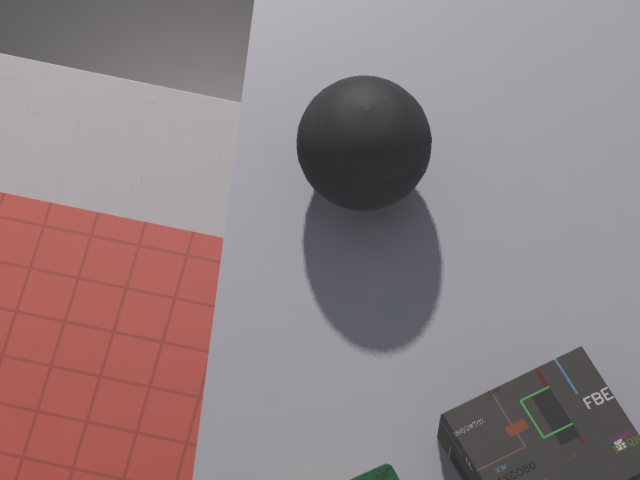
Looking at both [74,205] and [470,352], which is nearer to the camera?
[470,352]

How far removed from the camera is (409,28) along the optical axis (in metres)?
1.164

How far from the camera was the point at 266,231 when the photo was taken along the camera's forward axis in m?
1.104

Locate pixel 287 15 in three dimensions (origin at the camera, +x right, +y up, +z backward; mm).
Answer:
(-17, 118, -1166)

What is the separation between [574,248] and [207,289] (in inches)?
14.51

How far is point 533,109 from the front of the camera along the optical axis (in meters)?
1.142

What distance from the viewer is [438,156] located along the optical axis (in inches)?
44.37

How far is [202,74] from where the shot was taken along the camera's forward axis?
7.504ft

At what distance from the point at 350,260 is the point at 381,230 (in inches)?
0.91

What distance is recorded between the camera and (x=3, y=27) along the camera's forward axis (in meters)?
2.310

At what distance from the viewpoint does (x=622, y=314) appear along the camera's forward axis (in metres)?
1.086

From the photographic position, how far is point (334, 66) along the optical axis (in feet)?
3.778

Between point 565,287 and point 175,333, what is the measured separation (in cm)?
37.3

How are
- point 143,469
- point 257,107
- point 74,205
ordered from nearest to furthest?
1. point 257,107
2. point 143,469
3. point 74,205

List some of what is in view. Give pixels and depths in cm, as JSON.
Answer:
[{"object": "ball", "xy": [364, 143], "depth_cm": 105.7}]

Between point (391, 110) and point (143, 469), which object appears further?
point (143, 469)

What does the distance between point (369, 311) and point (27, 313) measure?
38.1 cm

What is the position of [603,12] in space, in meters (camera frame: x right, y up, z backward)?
(0.150, 0.120, -1.171)
